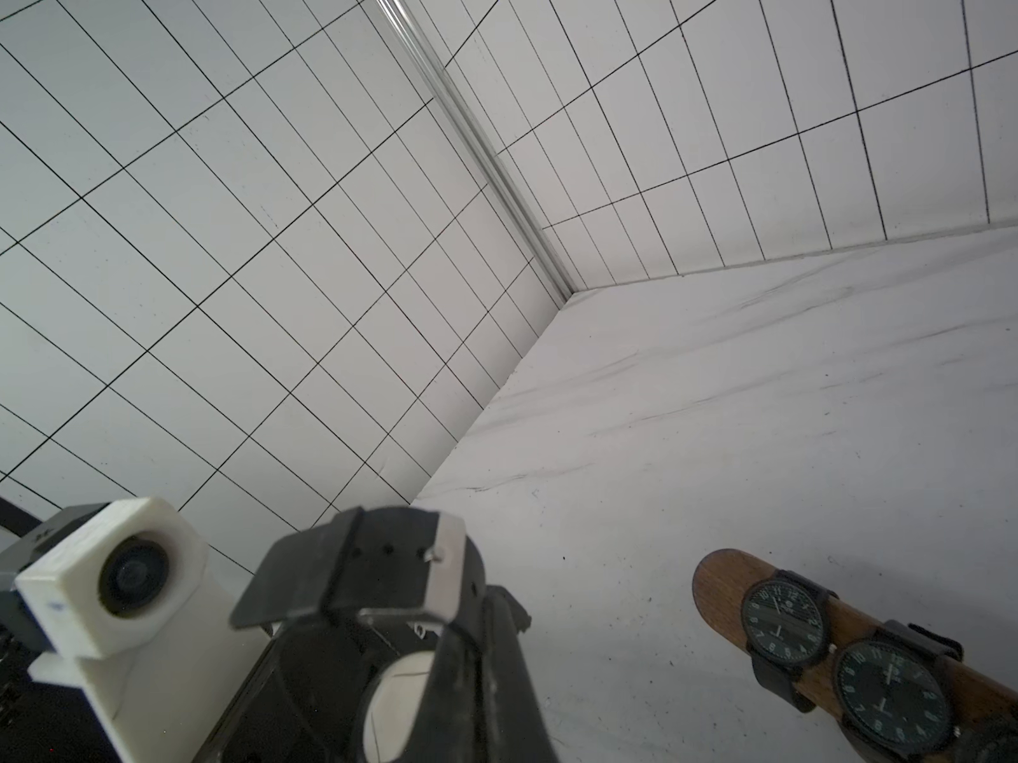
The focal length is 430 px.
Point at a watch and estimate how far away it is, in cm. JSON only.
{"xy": [786, 626], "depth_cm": 23.2}
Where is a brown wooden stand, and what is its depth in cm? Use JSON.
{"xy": [732, 570], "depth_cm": 27.0}
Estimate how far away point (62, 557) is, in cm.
11.7
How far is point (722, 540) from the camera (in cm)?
37.4
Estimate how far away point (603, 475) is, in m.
0.515
